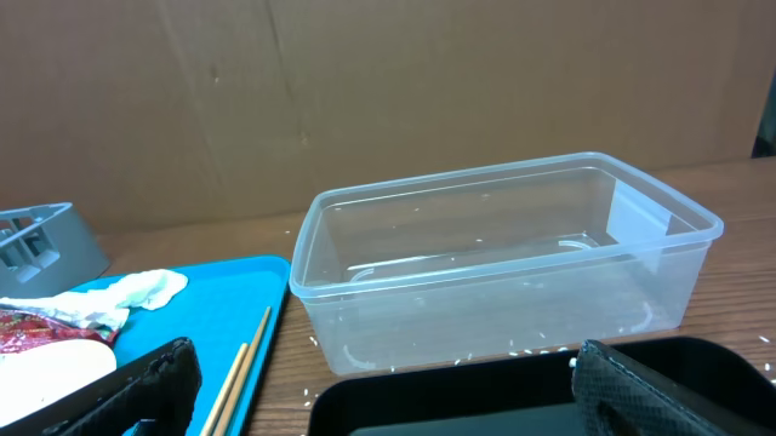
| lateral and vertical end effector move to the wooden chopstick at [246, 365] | Left by 12 cm / down by 19 cm. |
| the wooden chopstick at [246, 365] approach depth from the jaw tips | 19 cm. |
